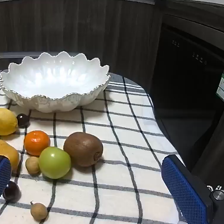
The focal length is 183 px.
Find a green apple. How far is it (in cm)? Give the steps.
Pixel: (54, 162)
Endpoints: (40, 155), (69, 172)
Size in pixels = sqrt((69 - 40)^2 + (172 - 155)^2) = 34 px
Actual size: about 4.9 cm
Distance from the camera = focal length * actual size / size in pixels = 183 * 4.9 / 34 = 26.4 cm
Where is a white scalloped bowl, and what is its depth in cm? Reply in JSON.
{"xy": [55, 84], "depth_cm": 53.2}
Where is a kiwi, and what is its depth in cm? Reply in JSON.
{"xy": [83, 149], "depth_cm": 26.6}
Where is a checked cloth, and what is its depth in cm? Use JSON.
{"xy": [98, 219], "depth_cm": 20.7}
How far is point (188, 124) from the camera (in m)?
0.610
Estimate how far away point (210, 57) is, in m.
0.453
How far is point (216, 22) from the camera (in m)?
0.398
